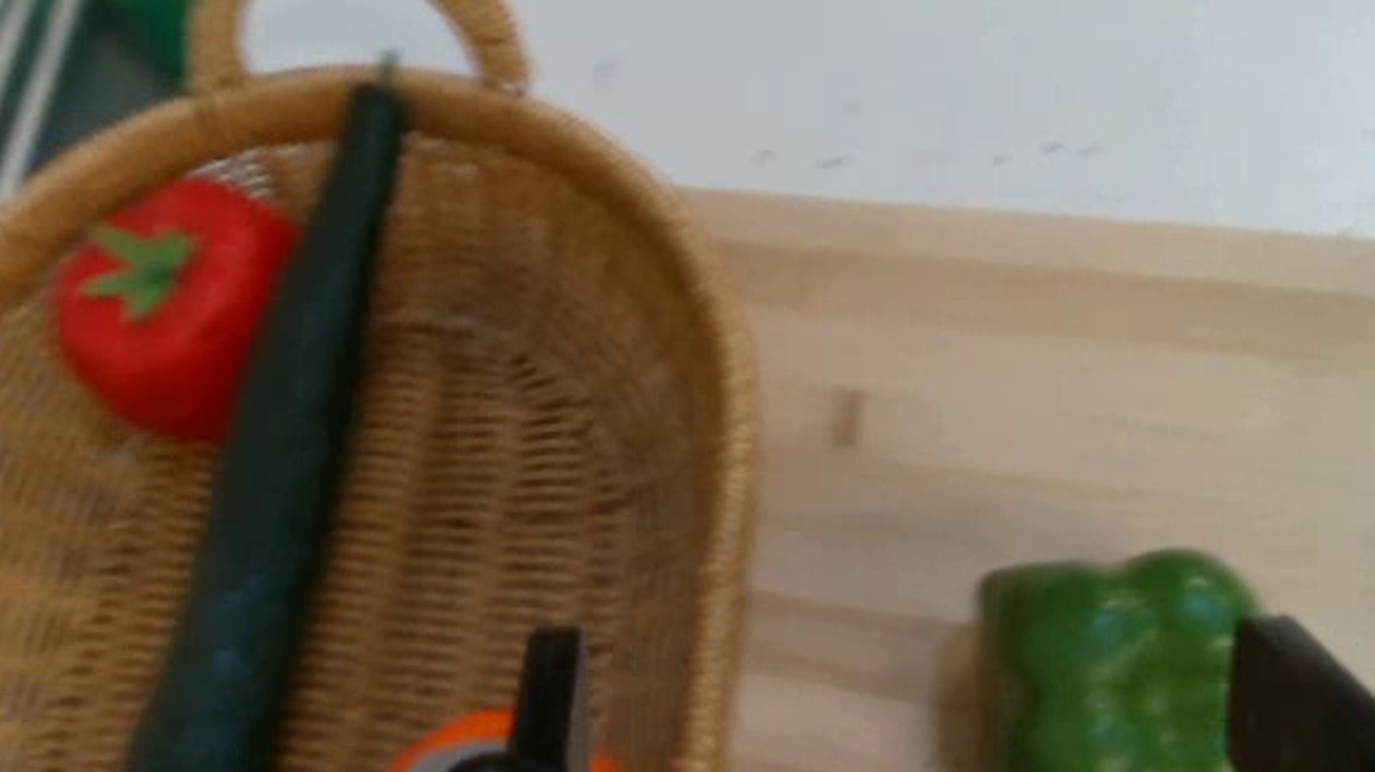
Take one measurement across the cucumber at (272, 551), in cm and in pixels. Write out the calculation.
Actual span ≈ 3.2 cm
Opposite edges: (206, 531), (320, 567)
Span in pixels = √((320 − 206)² + (567 − 531)²) = 120 px
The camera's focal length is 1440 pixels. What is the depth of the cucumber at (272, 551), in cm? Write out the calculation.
Distance = focal length × actual span ÷ span in pixels = 1440 × 3.2 ÷ 120 = 38.4 cm
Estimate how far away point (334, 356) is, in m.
0.403
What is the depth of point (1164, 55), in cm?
47.1
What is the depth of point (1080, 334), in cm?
42.6
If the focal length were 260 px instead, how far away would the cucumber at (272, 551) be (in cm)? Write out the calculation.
Distance = focal length × actual span ÷ span in pixels = 260 × 3.2 ÷ 120 = 6.9 cm
